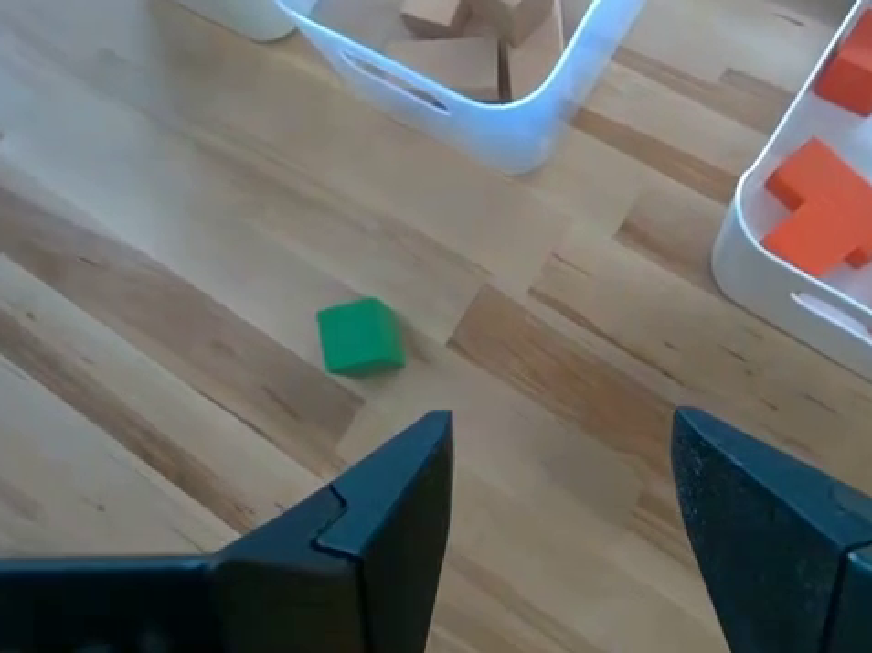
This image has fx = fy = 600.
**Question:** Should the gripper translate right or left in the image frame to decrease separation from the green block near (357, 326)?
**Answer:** Left

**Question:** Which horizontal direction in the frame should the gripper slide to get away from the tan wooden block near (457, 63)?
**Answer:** Right

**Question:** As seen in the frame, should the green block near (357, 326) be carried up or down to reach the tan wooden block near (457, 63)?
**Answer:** Up

